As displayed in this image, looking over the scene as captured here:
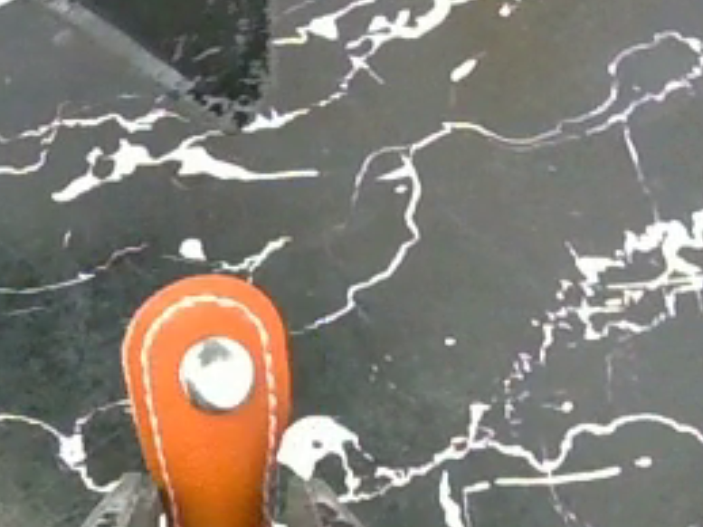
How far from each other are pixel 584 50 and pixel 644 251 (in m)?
0.07

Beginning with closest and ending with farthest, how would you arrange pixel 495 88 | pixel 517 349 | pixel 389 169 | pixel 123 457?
pixel 123 457
pixel 517 349
pixel 389 169
pixel 495 88

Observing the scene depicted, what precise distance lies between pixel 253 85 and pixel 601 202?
0.12 metres

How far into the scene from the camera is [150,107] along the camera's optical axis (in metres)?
0.27

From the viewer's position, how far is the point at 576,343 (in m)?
0.26

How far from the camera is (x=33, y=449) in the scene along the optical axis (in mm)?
217

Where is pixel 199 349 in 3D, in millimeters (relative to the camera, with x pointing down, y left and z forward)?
(12, 22, 149)

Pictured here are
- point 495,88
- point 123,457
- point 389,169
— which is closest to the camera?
point 123,457

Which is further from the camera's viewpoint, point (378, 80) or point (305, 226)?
point (378, 80)

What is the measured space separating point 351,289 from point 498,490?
5.8cm

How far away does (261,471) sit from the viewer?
0.15 m

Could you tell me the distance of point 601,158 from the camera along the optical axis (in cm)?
28.9

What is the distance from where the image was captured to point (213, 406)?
148mm

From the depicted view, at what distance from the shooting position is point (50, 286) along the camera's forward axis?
23.9cm

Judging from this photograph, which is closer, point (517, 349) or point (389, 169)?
point (517, 349)

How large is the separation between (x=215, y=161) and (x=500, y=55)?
8.9 centimetres

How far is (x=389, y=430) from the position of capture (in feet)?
0.77

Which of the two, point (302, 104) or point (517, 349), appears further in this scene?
point (302, 104)

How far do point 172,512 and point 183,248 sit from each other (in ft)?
0.36

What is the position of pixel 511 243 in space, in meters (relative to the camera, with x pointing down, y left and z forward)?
(-0.004, -0.039, 0.268)

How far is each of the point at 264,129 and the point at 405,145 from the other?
0.04 m

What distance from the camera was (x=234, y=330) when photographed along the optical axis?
15.0 centimetres

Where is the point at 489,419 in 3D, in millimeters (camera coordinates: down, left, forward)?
(35, -31, 240)
